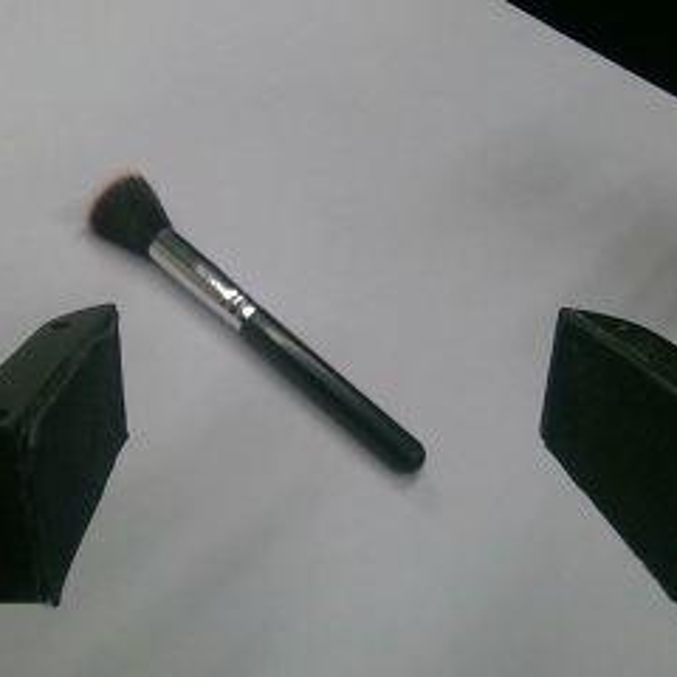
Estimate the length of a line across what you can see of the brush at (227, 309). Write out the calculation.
Actual span ≈ 14.4 cm
Opposite edges: (104, 191), (396, 470)
Apparent span = √((396 − 104)² + (470 − 191)²) = 404 px
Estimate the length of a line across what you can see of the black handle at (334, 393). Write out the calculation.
Actual span ≈ 7.5 cm
Opposite edges: (248, 317), (417, 466)
Apparent span = √((417 − 248)² + (466 − 317)²) = 225 px
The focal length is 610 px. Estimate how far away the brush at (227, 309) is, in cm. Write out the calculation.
Depth = focal length × actual span / apparent span = 610 × 14.4 / 404 = 21.7 cm
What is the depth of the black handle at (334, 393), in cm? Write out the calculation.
Depth = focal length × actual span / apparent span = 610 × 7.5 / 225 = 20.3 cm
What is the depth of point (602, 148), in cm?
37.1
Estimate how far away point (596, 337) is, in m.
0.089
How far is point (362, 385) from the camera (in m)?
0.221
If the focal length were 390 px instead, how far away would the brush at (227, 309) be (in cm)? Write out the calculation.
Depth = focal length × actual span / apparent span = 390 × 14.4 / 404 = 13.9 cm
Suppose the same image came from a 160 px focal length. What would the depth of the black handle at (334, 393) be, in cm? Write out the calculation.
Depth = focal length × actual span / apparent span = 160 × 7.5 / 225 = 5.3 cm
